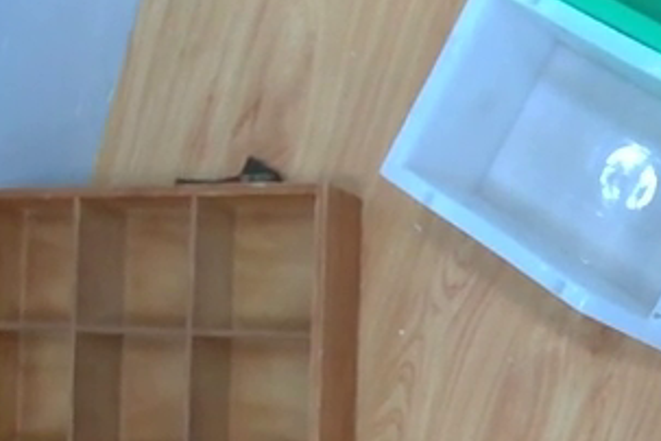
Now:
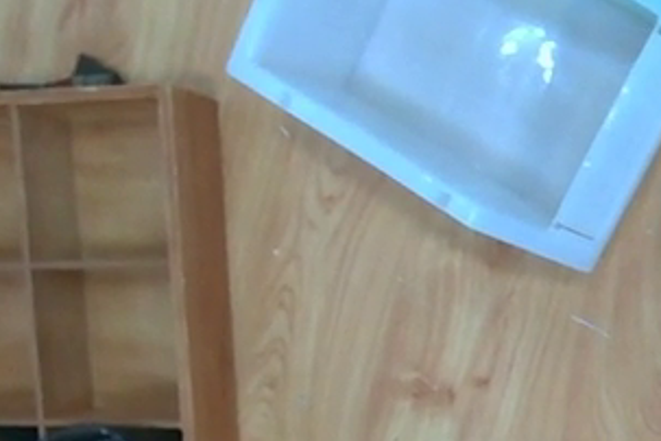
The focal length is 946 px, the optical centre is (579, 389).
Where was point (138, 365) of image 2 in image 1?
[271, 426]
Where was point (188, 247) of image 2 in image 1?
[328, 323]
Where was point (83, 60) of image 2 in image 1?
[251, 161]
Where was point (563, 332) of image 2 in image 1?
[655, 414]
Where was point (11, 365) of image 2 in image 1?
[163, 419]
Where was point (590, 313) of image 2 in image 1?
out of view
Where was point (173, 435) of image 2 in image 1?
out of view
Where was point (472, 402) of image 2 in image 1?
out of view
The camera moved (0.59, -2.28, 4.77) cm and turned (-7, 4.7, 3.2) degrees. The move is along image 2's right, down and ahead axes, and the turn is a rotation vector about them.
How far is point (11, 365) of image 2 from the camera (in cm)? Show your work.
In image 1: (163, 419)
Lens distortion: small
Without the rotation = (163, 419) rotated by (7, -4.7, -3.2) degrees = (65, 329)
Parallax in x = 65 - 11 = 54 px
Pixels from centre = 65 - 579 = -514 px
Depth = (focal length * move right - pixels from centre * move ahead) / parallax = (946 * 0.59 - (-514) * 4.77) / 54 = (558.14 - (-2451.78)) / 54 = 3009.92 / 54 = 55.7 cm
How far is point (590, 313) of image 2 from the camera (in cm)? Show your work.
In image 1: out of view, so can't triangulate
Depth by eye: about 46.1 cm
